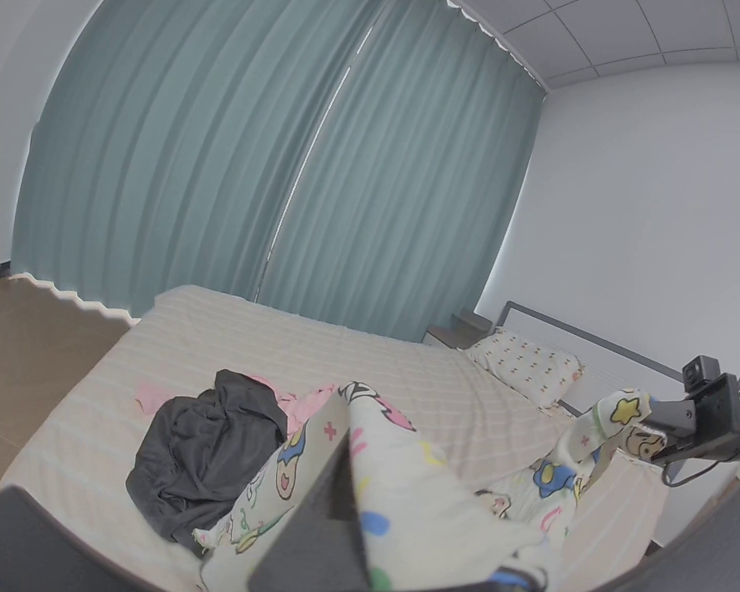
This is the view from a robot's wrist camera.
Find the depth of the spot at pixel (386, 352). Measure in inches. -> 49.9 in
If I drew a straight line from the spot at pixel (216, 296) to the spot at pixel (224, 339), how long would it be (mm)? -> 391 mm
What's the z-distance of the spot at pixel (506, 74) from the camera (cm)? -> 159.1 cm
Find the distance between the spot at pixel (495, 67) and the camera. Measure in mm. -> 1542 mm
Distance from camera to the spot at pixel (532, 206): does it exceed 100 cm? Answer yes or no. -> yes
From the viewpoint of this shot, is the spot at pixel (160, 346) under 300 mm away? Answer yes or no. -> no
